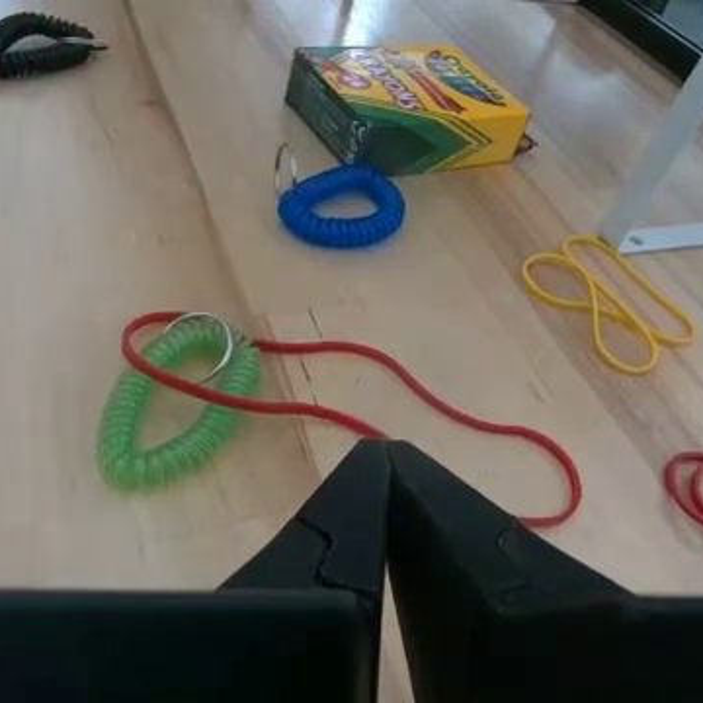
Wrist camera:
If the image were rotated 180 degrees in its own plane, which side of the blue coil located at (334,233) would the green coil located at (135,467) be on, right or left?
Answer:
right
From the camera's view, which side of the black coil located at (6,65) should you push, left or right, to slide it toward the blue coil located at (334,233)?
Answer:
left
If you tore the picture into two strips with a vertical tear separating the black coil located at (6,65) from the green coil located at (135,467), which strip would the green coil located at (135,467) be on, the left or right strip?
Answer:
right
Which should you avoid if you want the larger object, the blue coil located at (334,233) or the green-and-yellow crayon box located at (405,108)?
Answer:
the blue coil
